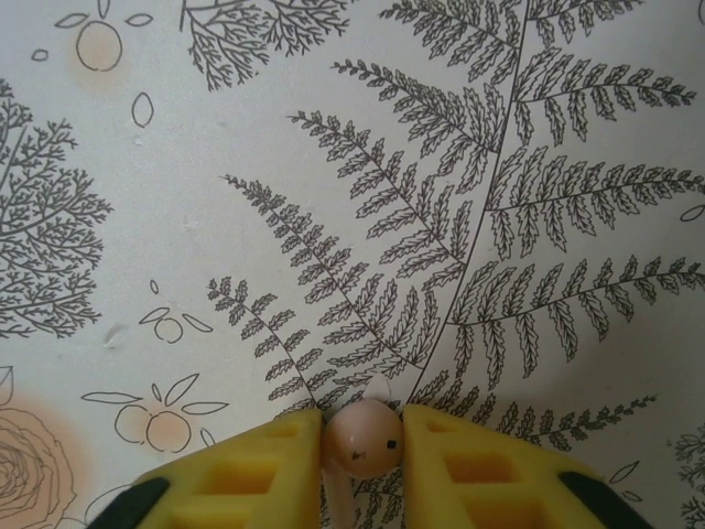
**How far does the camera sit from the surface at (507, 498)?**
5.8cm.

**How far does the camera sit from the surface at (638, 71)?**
8.2cm.

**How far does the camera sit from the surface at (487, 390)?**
9.4cm.

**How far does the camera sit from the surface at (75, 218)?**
8.8cm.

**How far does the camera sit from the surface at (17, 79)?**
8.3cm.

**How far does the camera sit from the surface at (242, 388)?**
9.5cm.

